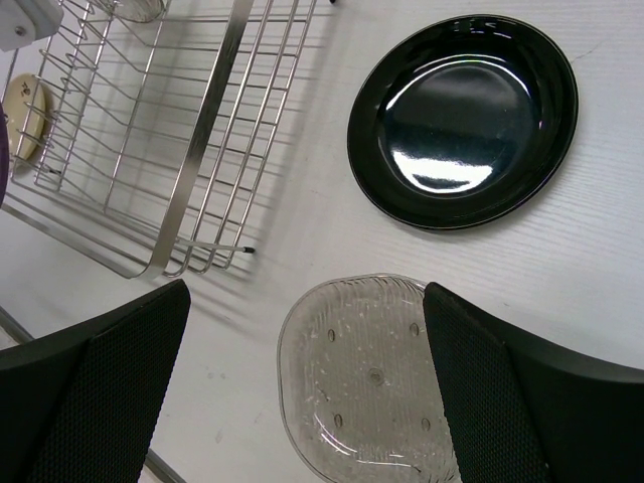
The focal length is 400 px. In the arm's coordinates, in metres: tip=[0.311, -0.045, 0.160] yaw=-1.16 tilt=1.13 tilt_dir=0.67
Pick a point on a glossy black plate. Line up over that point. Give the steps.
Glossy black plate: at (463, 112)
Spot straight below the gripper: (411, 303)
Gap right in the picture ≈ 0.043 m
Gap up in the picture ≈ 0.129 m
Picture right, in the arm's axes = (cos(yaw), sin(yaw)) = (cos(-1.16), sin(-1.16)) = (0.399, -0.917)
Picture up, in the arm's axes = (-sin(yaw), cos(yaw)) = (0.917, 0.399)
Move = gap right · picture right + gap up · picture up = 0.043 · (0.399, -0.917) + 0.129 · (0.917, 0.399) = (0.135, 0.012) m
Goal = tip + move = (0.311, -0.045) + (0.135, 0.012) = (0.446, -0.033) m
Distance to move = √(0.135² + 0.012²) = 0.136 m
Lined up before moving (within 0.02 m)? 0.136 ≥ 0.02, so no
